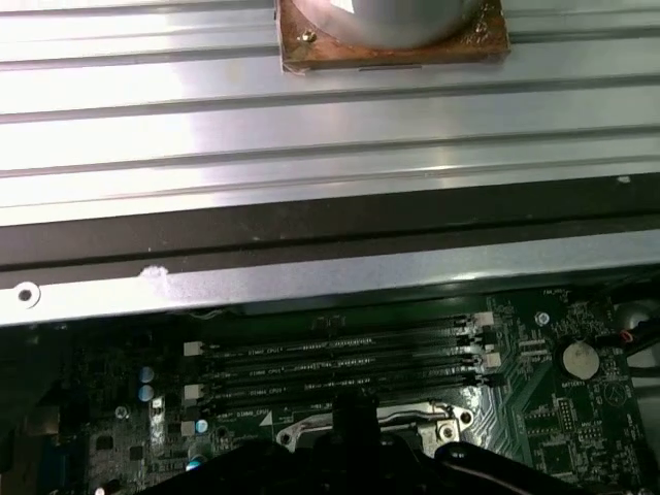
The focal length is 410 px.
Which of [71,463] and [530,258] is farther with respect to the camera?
[71,463]

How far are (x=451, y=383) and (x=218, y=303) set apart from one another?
176 millimetres

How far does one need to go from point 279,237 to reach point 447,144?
0.227 m

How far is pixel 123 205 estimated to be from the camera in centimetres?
25.5

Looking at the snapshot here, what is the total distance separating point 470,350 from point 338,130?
0.527ft

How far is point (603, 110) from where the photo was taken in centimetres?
28.3

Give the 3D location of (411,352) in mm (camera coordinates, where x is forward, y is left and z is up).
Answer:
(220, -45, -53)

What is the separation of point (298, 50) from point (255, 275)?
0.798ft

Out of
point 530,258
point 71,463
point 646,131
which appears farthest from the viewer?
point 646,131

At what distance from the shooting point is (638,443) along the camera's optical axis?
216 millimetres

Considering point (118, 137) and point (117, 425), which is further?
point (118, 137)

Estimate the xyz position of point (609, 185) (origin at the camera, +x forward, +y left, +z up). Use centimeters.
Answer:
(8.2, -5.7, 1.4)

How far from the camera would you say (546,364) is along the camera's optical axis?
0.734 feet

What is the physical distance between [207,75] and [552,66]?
0.799ft

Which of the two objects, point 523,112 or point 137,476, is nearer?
point 137,476

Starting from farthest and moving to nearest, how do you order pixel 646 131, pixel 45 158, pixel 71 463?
pixel 646 131
pixel 45 158
pixel 71 463

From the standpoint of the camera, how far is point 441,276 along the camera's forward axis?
0.078m

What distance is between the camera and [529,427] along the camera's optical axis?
21.6 centimetres

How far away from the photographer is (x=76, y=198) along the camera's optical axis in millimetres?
253

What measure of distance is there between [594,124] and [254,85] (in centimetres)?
23.7

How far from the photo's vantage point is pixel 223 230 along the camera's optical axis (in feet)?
0.253

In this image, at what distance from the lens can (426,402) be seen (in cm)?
21.4

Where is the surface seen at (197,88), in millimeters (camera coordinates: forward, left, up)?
(276, 89, 112)
